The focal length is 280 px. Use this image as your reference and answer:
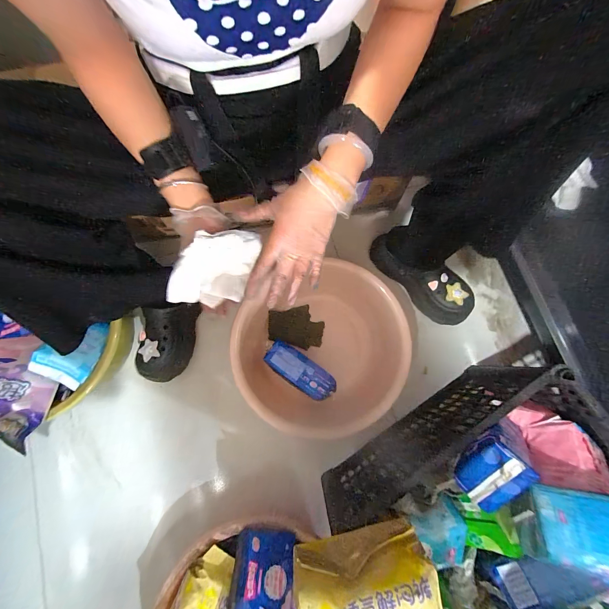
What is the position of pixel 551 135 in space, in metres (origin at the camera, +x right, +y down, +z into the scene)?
(0.375, -0.257, 0.425)

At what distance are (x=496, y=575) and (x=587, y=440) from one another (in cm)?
23.2

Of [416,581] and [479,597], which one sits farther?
[479,597]

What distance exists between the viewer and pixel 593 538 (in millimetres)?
308

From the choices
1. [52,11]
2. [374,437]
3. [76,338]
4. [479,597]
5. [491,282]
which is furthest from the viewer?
[491,282]

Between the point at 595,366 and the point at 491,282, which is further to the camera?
the point at 491,282

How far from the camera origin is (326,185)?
313 millimetres

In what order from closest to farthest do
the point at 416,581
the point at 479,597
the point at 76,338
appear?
the point at 416,581 < the point at 479,597 < the point at 76,338

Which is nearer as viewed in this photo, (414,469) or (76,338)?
(414,469)

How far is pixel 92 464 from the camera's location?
2.007ft

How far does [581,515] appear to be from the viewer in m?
0.324

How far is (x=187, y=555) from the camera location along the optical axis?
457mm

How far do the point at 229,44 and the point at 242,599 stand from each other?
668 millimetres

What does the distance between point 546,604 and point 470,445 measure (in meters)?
0.180

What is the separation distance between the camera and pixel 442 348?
0.673 meters

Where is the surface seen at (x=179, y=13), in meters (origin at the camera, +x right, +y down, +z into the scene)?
(-0.099, -0.231, 0.223)

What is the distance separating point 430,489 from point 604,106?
1.869 ft

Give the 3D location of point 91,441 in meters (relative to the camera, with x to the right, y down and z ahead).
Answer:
(-0.473, 0.303, 0.618)

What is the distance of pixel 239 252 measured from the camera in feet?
1.397

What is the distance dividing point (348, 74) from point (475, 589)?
76.4 centimetres

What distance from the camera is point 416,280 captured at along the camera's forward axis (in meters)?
0.644

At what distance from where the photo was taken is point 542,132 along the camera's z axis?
1.421 ft

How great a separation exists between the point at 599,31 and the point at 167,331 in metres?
0.818
